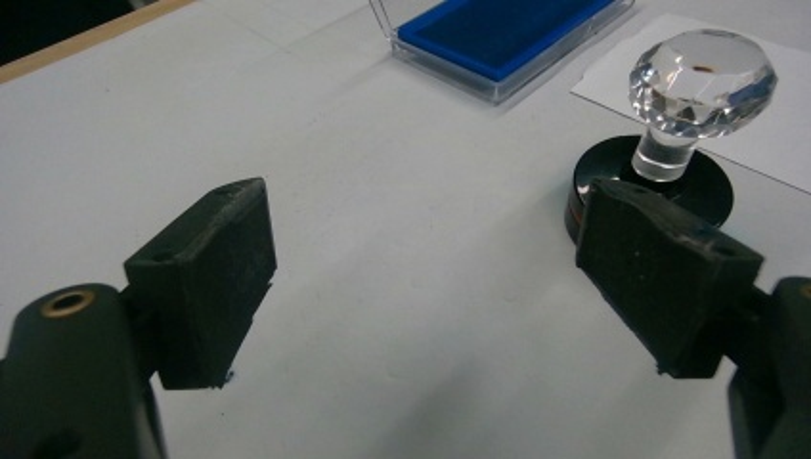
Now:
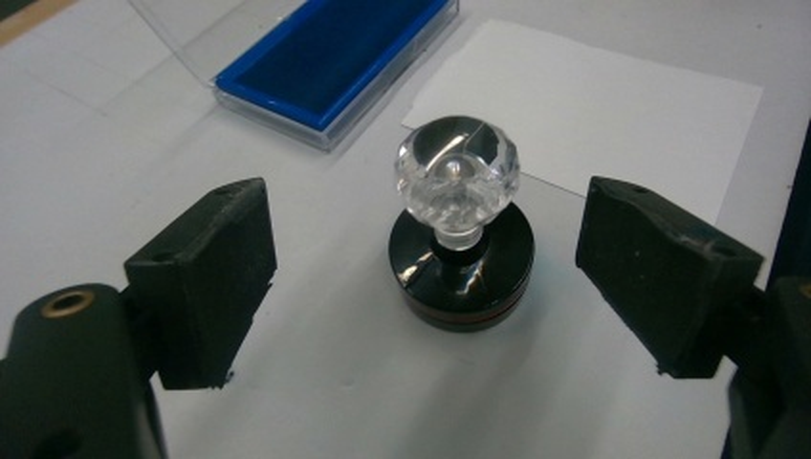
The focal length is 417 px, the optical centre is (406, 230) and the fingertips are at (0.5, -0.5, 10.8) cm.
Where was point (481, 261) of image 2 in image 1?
[676, 198]
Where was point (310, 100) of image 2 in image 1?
[488, 56]
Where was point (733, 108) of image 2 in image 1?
out of view
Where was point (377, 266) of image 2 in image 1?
[543, 205]
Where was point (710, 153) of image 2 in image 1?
out of view
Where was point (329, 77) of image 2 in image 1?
[506, 40]
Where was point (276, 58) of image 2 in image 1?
[455, 20]
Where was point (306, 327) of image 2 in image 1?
[469, 245]
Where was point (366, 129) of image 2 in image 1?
[534, 91]
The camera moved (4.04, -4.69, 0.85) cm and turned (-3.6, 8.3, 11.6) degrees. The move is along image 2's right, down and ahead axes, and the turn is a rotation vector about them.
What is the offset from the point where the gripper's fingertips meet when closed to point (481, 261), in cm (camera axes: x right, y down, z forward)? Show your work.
In image 1: (676, 198)
Lens distortion: small
With the camera's turn undone = (676, 198) rotated by (3.6, -8.3, -11.6) degrees = (586, 131)
Shift in y = 131 − 261 = -130 px
Pixels from centre = 131 − 230 = -99 px
Depth = (focal length × move down − pixels from centre × move ahead) ÷ shift = (417 × (-4.69) − (-99) × 0.85) ÷ (-130) = (-1955.73 − (-84.15)) ÷ (-130) = -1871.58 ÷ (-130) = 14.4 cm
Right of the camera = (x − centre x) × depth ÷ focal length = (481 − 406) × 14.4 ÷ 417 = 2.6 cm
Down from the camera = (y − centre y) × depth ÷ focal length = (261 − 230) × 14.4 ÷ 417 = 1.1 cm
From the fingertips = (right, down, depth) − fingertips = (2.6, 1.1, 14.4) − (0.5, -0.5, 10.8) = (2.1, 1.6, 3.6) cm
Would the fingertips close on that exact spot? no
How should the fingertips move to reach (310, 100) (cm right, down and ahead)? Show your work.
In image 1: (488, 56)
Lens distortion: small
With the camera's turn undone = (488, 56) rotated by (3.6, -8.3, -11.6) degrees = (389, 20)
Shift in y = 20 − 100 = -80 px
Pixels from centre = 20 − 230 = -210 px
Depth = (focal length × move down − pixels from centre × move ahead) ÷ shift = (417 × (-4.69) − (-210) × 0.85) ÷ (-80) = (-1955.73 − (-178.5)) ÷ (-80) = -1777.23 ÷ (-80) = 22.2 cm
Right of the camera = (x − centre x) × depth ÷ focal length = (310 − 406) × 22.2 ÷ 417 = -5.1 cm
Down from the camera = (y − centre y) × depth ÷ focal length = (100 − 230) × 22.2 ÷ 417 = -6.9 cm
From the fingertips = (right, down, depth) − fingertips = (-5.1, -6.9, 22.2) − (0.5, -0.5, 10.8) = (-5.6, -6.4, 11.4) cm
Would the fingertips close on that exact spot? no
